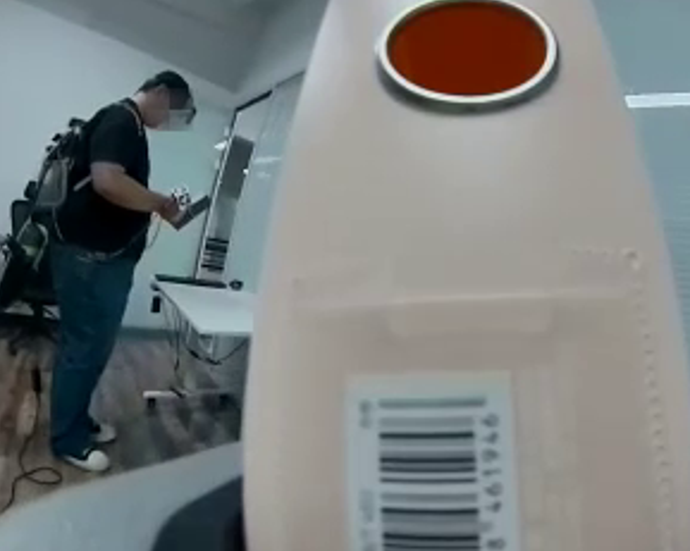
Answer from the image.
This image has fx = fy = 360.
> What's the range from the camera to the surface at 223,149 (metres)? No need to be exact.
3.96 metres
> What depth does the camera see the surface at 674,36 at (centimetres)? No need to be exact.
69 centimetres
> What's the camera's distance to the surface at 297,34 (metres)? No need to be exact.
2.98 metres
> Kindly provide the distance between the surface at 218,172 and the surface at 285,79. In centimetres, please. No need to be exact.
139 centimetres
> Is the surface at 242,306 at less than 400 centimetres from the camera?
yep
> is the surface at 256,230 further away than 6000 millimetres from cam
nope
